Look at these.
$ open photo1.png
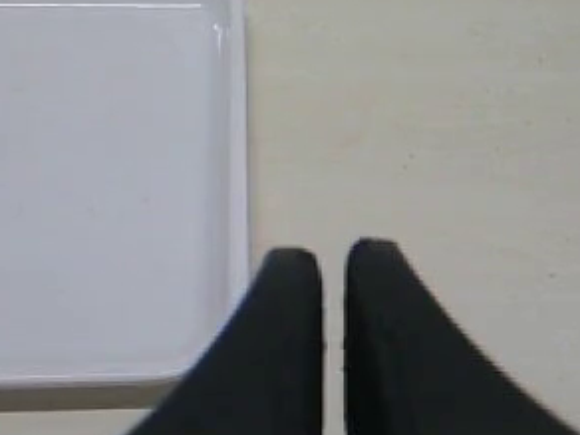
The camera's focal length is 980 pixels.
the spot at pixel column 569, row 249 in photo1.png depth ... 401 mm
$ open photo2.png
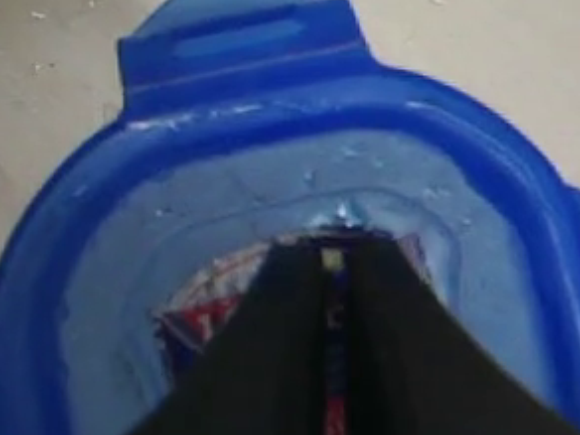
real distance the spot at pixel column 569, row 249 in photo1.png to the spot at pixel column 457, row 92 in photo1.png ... 111 mm
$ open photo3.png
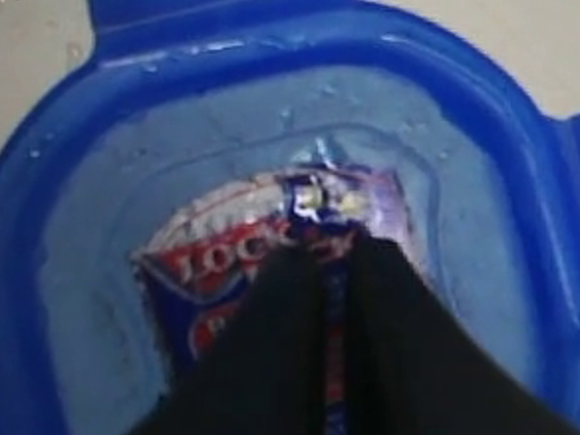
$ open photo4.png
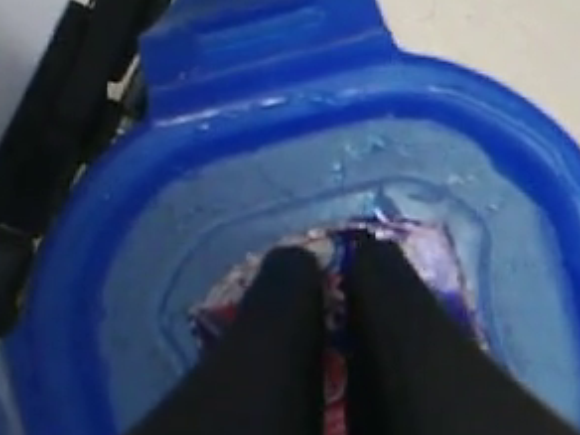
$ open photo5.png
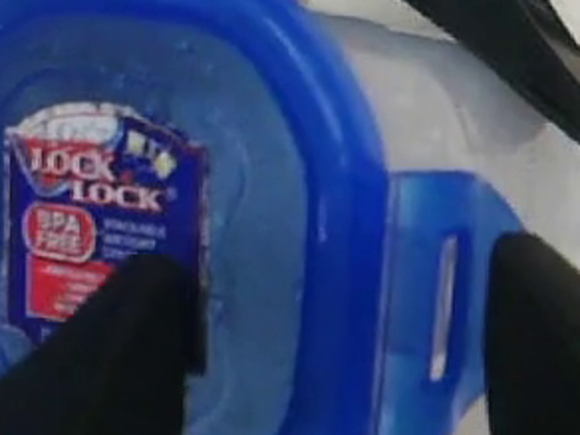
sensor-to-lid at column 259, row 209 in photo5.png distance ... 118 mm
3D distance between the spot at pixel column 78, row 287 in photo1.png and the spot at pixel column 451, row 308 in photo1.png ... 140 mm
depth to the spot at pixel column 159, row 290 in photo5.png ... 103 mm
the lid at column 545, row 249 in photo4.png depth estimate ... 135 mm
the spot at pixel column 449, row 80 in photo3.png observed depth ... 129 mm
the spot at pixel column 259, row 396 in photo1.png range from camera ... 82 mm
